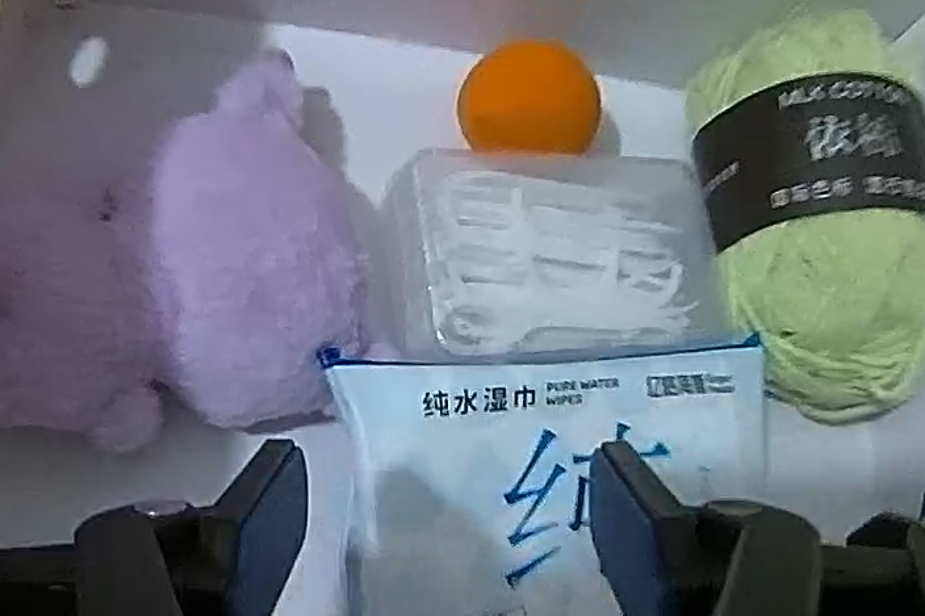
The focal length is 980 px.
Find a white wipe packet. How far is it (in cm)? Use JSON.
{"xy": [469, 511], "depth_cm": 21.8}
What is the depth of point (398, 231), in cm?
25.3
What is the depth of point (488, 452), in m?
0.22
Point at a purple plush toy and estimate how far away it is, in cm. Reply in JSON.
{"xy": [206, 273], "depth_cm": 21.5}
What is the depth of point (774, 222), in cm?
25.5
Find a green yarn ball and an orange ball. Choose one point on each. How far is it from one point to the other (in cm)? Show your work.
Green yarn ball: pixel (849, 297), depth ≈ 24.3 cm
Orange ball: pixel (528, 96), depth ≈ 26.5 cm
Gap across the image ≈ 9.9 cm
Depth gap = 26.5 − 24.3 = 2.2 cm
Total distance = √(gap across the image² + depth gap²) = √(9.9² + 2.2²) = 10.1 cm
